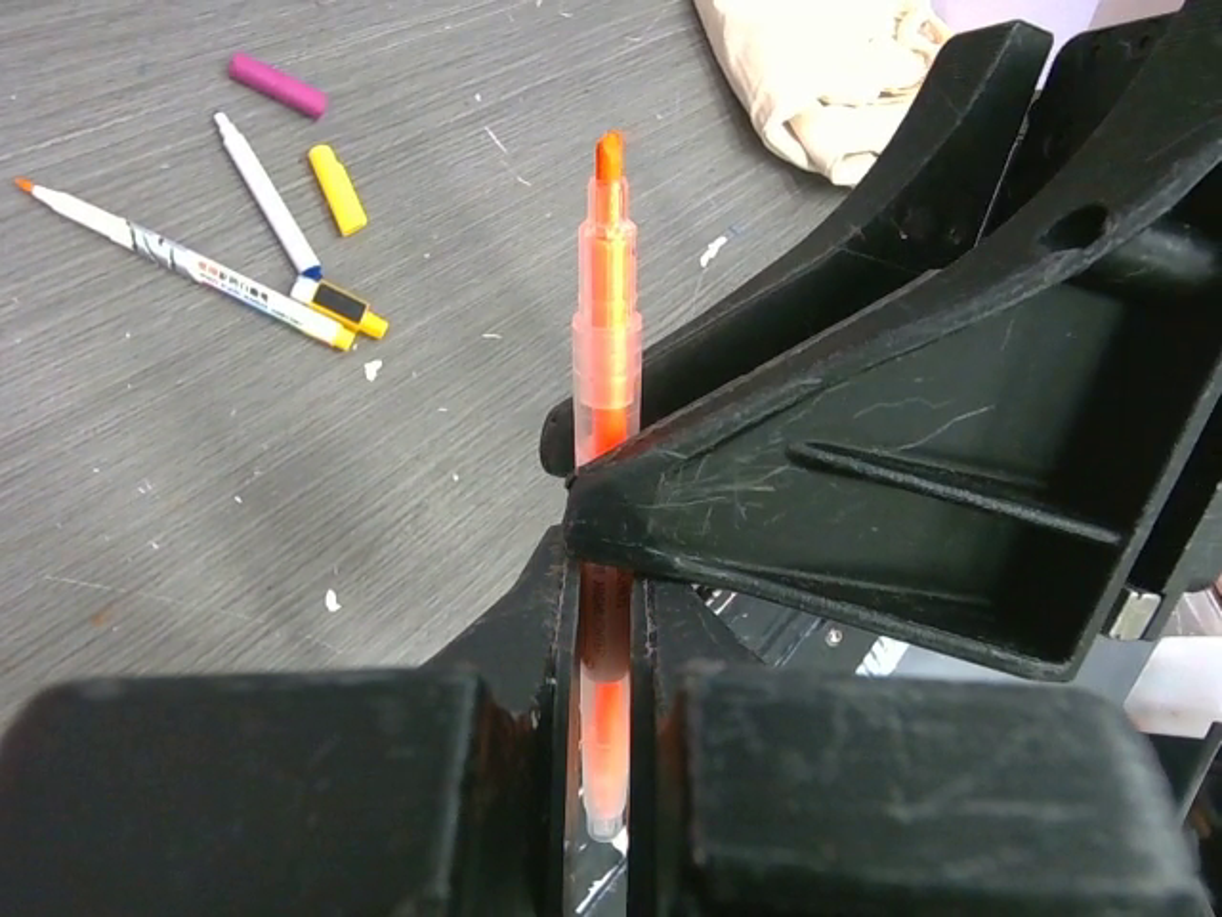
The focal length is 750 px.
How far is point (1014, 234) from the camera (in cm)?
10.4
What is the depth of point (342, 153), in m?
0.361
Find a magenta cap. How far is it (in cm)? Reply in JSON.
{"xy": [256, 75], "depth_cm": 33.8}
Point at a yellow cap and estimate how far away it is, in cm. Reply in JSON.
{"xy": [329, 170], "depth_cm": 34.6}
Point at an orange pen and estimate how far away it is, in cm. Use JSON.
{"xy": [608, 319], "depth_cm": 10.2}
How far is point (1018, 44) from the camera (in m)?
0.132
